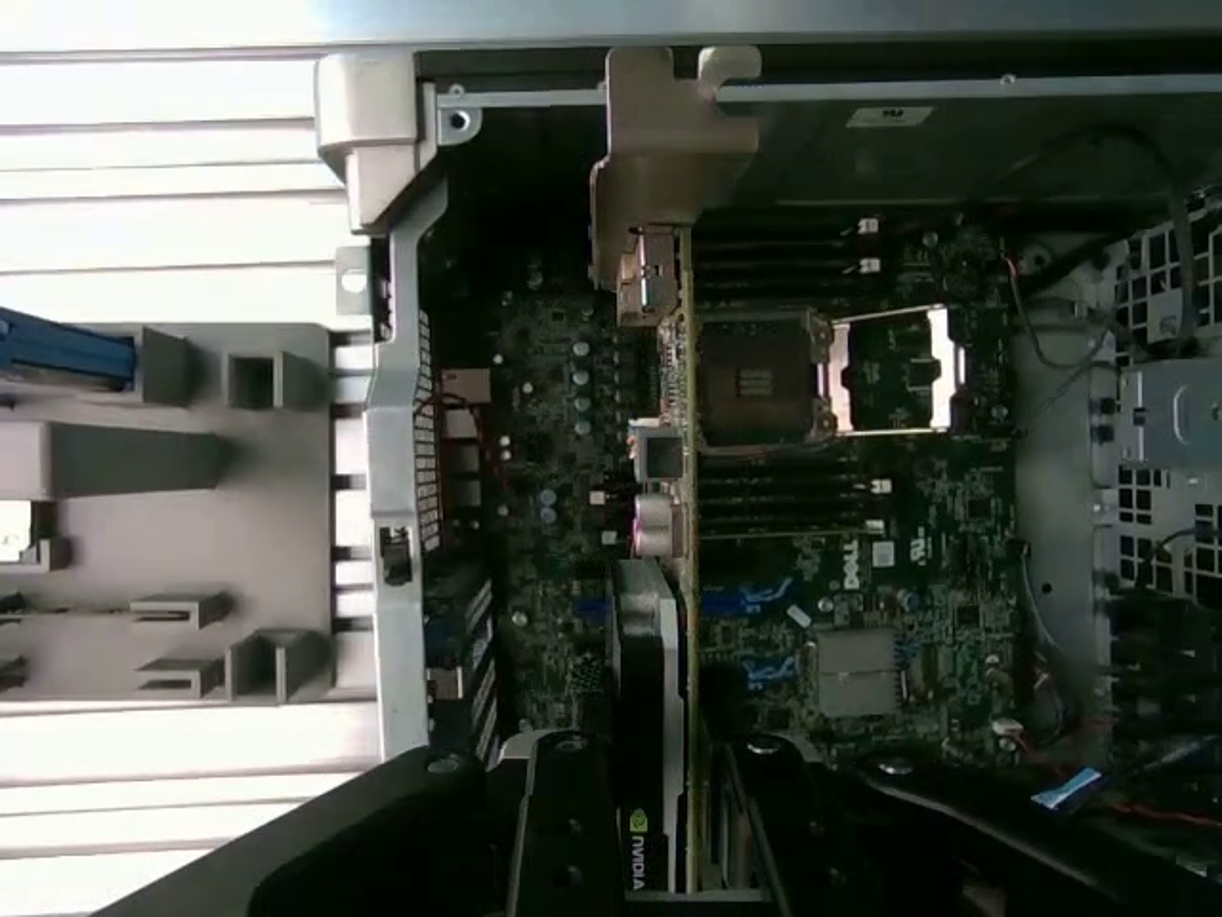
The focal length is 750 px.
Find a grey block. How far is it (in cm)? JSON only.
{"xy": [48, 459], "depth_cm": 27.3}
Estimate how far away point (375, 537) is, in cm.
25.2
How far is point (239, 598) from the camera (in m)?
0.413
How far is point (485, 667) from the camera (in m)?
0.361
